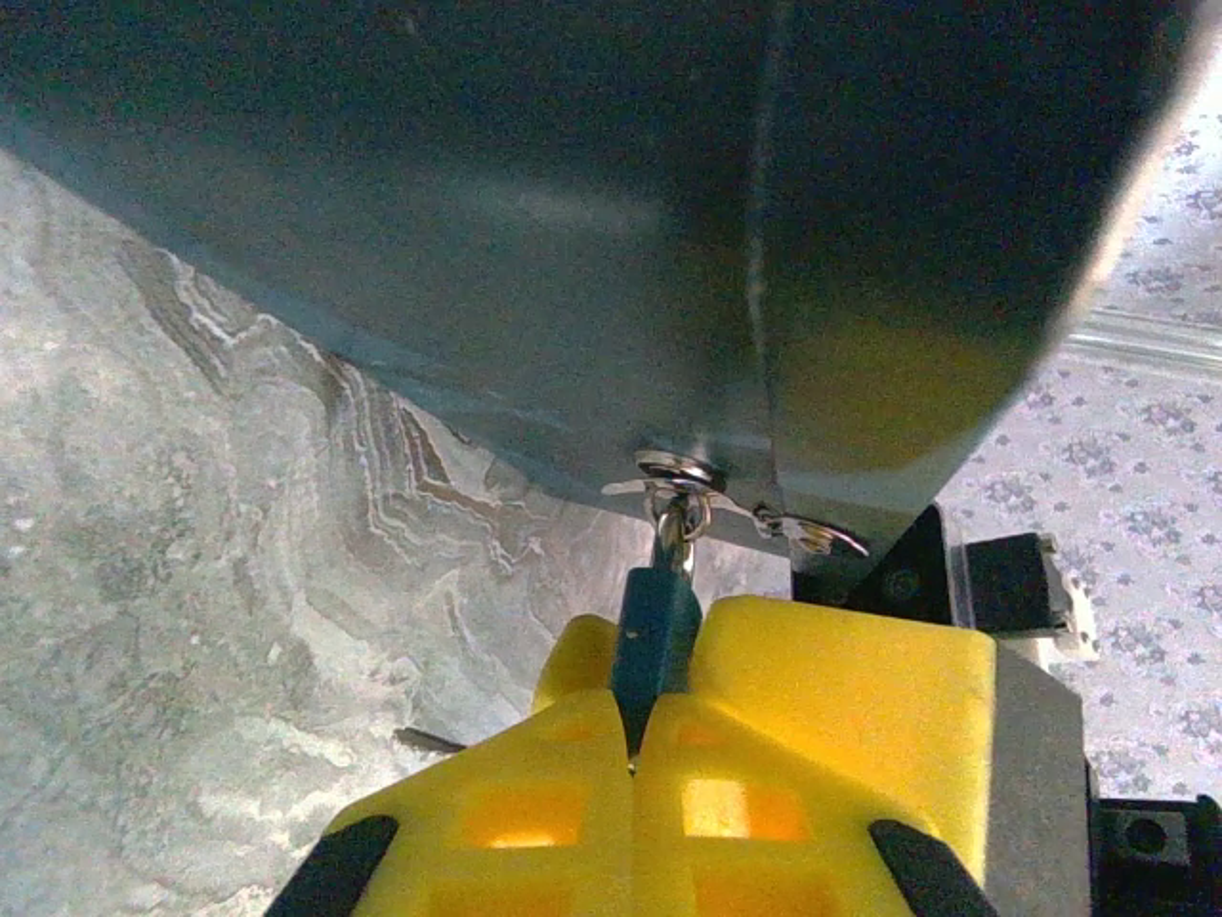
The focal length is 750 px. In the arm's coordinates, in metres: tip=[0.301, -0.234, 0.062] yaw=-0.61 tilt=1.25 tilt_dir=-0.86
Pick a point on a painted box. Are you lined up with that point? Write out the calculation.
Painted box: at (575, 230)
Where the gripper would land if it went straight down: (303, 637)
Offset right in the image ≈ -0.002 m
Offset up in the image ≈ 0.066 m
Image right, in the arm's axes = (cos(yaw), sin(yaw)) = (cos(-0.61), sin(-0.61)) = (0.820, -0.573)
Image up, in the arm's axes = (-sin(yaw), cos(yaw)) = (0.573, 0.820)
Move = offset right × image right + offset up × image up = -0.002 × (0.820, -0.573) + 0.066 × (0.573, 0.820) = (0.036, 0.055) m
Target = tip + move = (0.301, -0.234) + (0.036, 0.055) = (0.337, -0.179) m
Length of the move = √(0.036² + 0.055²) = 0.066 m
Lined up (within 0.02 m)? 0.066 ≥ 0.02, so no
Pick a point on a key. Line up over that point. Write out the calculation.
Key: at (653, 633)
Where the gripper would land if it went straight down: (303, 637)
Offset right in the image ≈ 0.010 m
Offset up in the image ≈ 0.008 m
Image right, in the arm's axes = (cos(yaw), sin(yaw)) = (cos(-0.61), sin(-0.61)) = (0.820, -0.573)
Image up, in the arm's axes = (-sin(yaw), cos(yaw)) = (0.573, 0.820)
Move = offset right × image right + offset up × image up = 0.010 × (0.820, -0.573) + 0.008 × (0.573, 0.820) = (0.013, 0.001) m
Target = tip + move = (0.301, -0.234) + (0.013, 0.001) = (0.314, -0.233) m
Length of the move = √(0.013² + 0.001²) = 0.013 m
Lined up before the move (within 0.02 m)? 0.013 < 0.02, so yes
